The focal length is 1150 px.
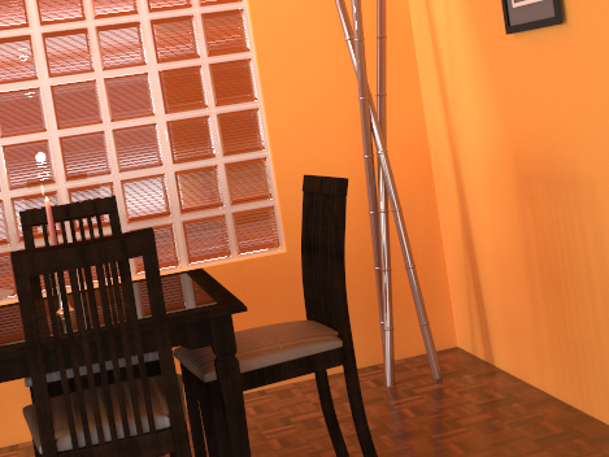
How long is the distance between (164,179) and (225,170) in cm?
21

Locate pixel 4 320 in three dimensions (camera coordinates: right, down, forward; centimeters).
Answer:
(-74, 22, 294)

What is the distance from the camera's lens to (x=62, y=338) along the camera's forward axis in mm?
2570

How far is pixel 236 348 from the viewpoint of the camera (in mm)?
2685

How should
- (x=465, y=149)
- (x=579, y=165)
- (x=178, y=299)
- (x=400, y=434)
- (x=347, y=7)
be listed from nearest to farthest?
(x=178, y=299)
(x=579, y=165)
(x=400, y=434)
(x=465, y=149)
(x=347, y=7)

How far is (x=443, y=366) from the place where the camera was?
4059 millimetres

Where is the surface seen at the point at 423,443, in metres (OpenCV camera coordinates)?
(0.34, 0.60, 3.27)

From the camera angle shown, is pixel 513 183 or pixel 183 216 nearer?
pixel 513 183

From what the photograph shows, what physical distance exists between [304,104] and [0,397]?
143 centimetres

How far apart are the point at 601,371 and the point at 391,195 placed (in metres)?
1.04

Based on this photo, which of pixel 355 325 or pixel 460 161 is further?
pixel 355 325

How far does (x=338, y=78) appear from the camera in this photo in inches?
162

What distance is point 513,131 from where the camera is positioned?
3428 millimetres

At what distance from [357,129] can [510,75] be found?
0.90 m

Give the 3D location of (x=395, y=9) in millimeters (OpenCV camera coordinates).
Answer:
(330, -797, 4149)

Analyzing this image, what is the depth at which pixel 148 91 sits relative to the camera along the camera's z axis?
400cm

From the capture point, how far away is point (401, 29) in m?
4.16

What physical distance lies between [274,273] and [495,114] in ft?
3.44

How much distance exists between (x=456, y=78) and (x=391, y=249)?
0.73 meters

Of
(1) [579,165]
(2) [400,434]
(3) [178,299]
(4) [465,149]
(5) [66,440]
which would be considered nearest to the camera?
(5) [66,440]

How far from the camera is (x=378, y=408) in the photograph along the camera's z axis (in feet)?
12.1

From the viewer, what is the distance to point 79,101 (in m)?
3.96

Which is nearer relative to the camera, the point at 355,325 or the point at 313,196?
the point at 313,196
